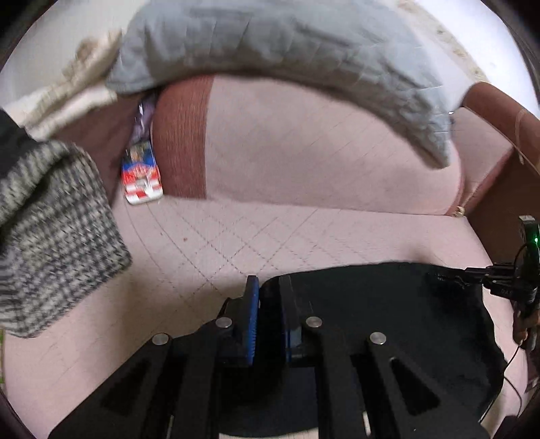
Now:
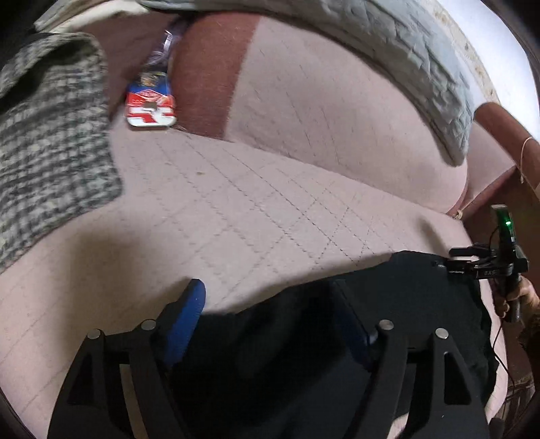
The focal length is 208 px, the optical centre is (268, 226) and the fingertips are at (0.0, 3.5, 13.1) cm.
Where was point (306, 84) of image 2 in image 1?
[266, 133]
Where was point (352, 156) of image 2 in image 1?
[324, 187]
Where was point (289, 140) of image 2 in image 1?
[263, 188]
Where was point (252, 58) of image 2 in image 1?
[212, 123]
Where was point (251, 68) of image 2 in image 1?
[214, 132]
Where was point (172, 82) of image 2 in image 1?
[155, 155]
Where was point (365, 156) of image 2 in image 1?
[336, 183]
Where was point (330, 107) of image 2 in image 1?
[294, 147]
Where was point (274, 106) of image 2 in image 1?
[242, 161]
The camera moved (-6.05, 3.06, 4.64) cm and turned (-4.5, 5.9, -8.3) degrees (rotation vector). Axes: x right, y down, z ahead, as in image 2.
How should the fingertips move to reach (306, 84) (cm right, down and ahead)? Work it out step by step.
Match in image 1: (266, 133)
Lens distortion: too large to triangulate
Depth by eye ≈ 21.5 cm
Right of the camera ≈ 4.8 cm
Down from the camera ≈ -17.9 cm
From the fingertips = (right, down, depth) - fingertips = (4.8, -17.9, 21.5) - (0.0, 3.5, 13.1) = (4.8, -21.4, 8.4) cm
Between the fingers? no
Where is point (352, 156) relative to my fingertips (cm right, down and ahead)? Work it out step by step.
Match in image 1: (324, 187)
Lens distortion: too large to triangulate
Depth by eye ≈ 29.3 cm
Right of the camera ≈ 13.2 cm
Down from the camera ≈ -10.9 cm
From the fingertips = (right, down, depth) - fingertips = (13.2, -10.9, 29.3) - (0.0, 3.5, 13.1) = (13.2, -14.4, 16.2) cm
Between the fingers? no
